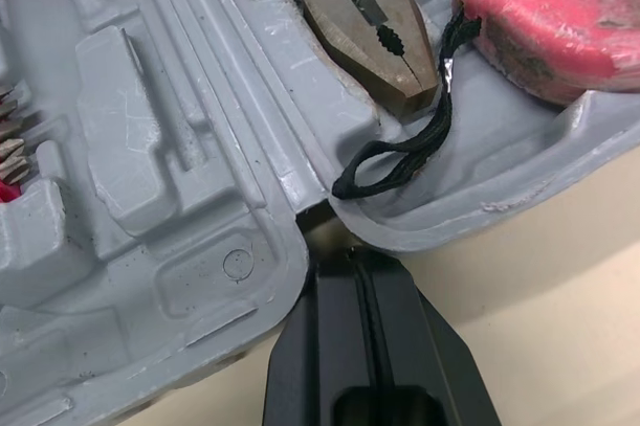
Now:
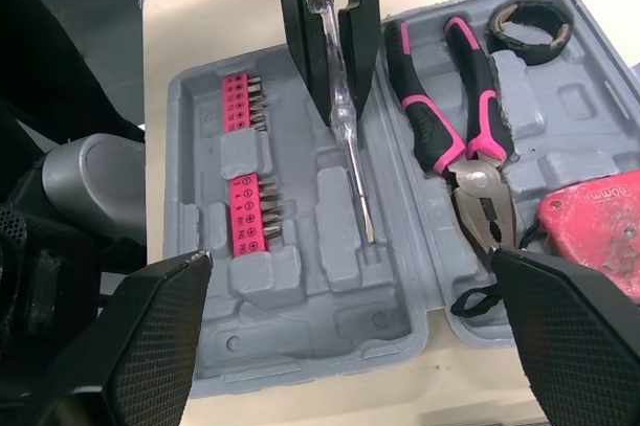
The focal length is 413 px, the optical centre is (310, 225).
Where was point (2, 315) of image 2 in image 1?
out of view
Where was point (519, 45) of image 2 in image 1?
out of view
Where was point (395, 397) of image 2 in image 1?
hidden
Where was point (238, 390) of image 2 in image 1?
out of view
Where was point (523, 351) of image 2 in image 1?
on the gripper
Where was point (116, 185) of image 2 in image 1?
out of view
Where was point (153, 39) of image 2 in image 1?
out of view
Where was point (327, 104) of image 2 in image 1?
out of view
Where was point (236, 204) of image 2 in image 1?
out of view
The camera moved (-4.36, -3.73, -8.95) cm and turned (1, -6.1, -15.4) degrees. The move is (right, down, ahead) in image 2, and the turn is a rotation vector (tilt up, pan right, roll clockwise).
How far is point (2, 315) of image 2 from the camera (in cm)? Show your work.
In image 1: out of view, so can't triangulate
Depth by eye ~ 23.6 cm
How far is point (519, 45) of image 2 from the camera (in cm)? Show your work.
In image 1: out of view, so can't triangulate
Depth by eye ~ 22.3 cm
